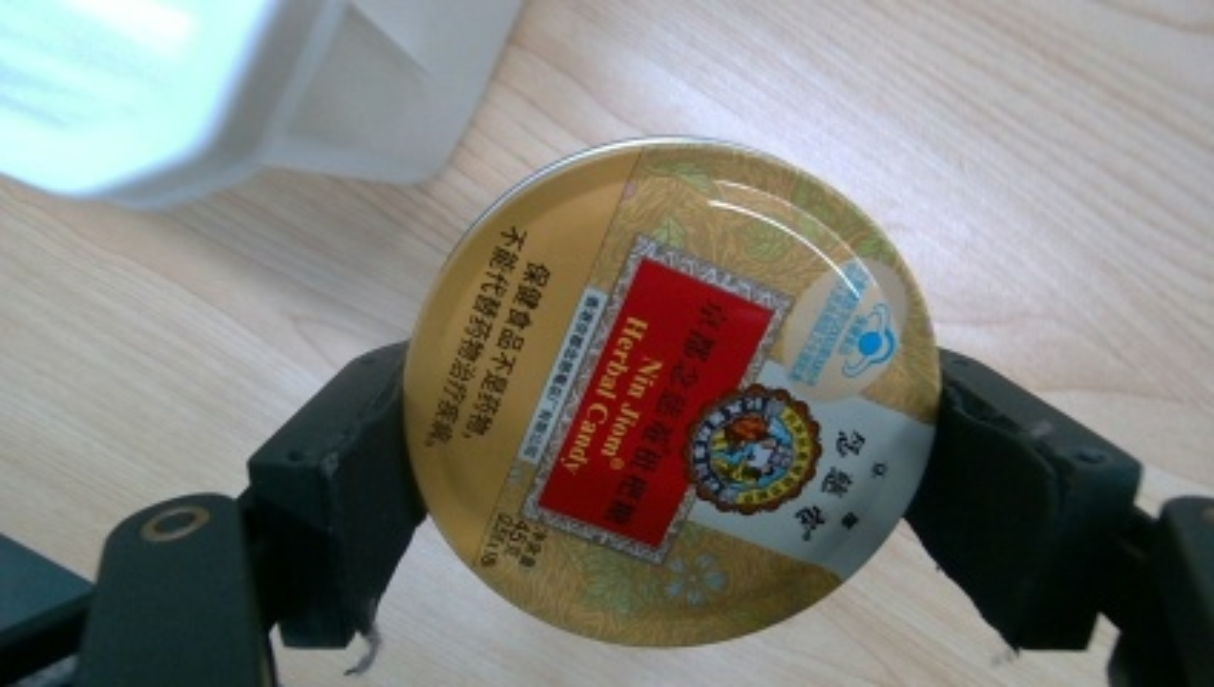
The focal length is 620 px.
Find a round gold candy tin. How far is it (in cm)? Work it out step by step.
Position in the image: (671, 373)
Edges: (556, 625), (787, 164)
Span in the image = sqrt((787 - 556)^2 + (625 - 164)^2) = 516 px
Actual span ≈ 6.8 cm
Depth = focal length * actual span / span in the image = 620 * 6.8 / 516 = 8.2 cm
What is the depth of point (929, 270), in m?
0.20
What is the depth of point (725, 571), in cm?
8.6
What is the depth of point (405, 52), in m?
0.12
